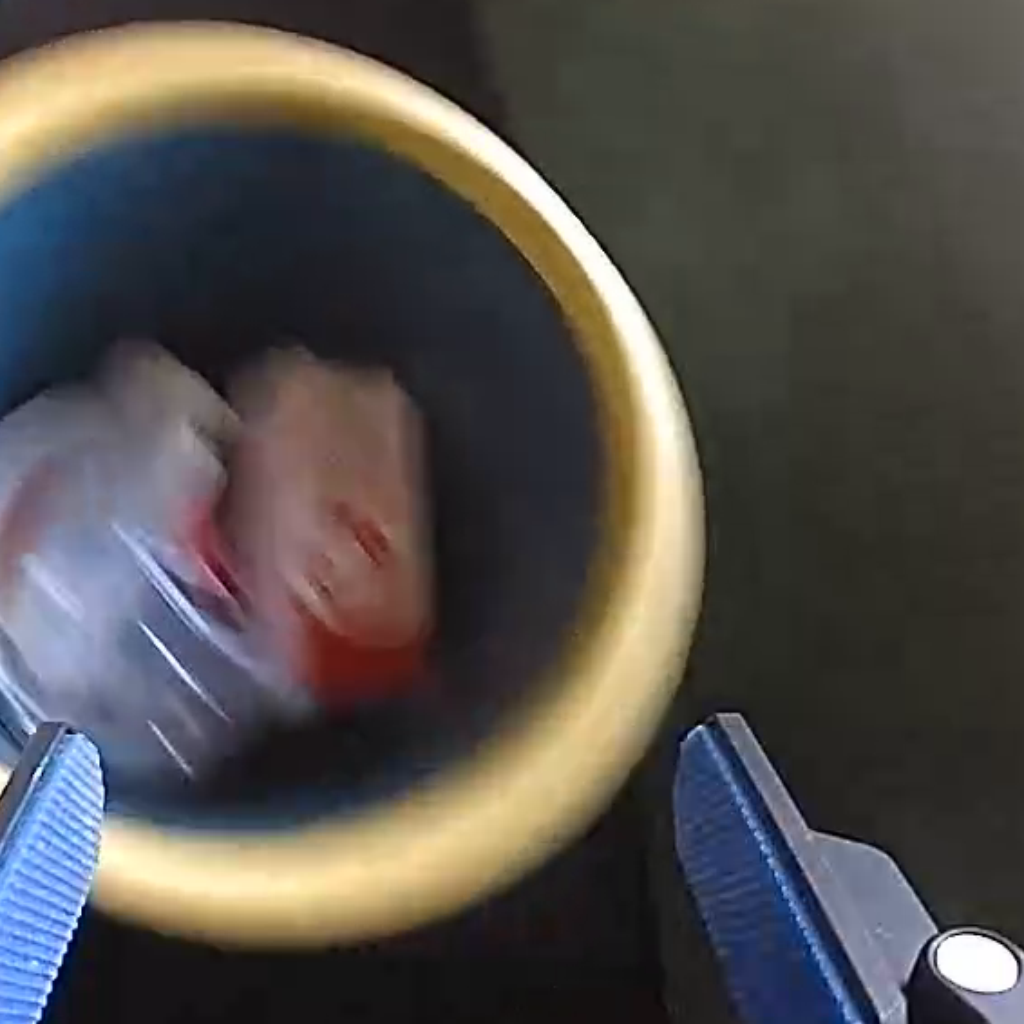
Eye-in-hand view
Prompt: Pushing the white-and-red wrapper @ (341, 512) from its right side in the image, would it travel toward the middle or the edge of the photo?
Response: the edge

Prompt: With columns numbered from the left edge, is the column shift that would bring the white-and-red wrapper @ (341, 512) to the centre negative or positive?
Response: positive

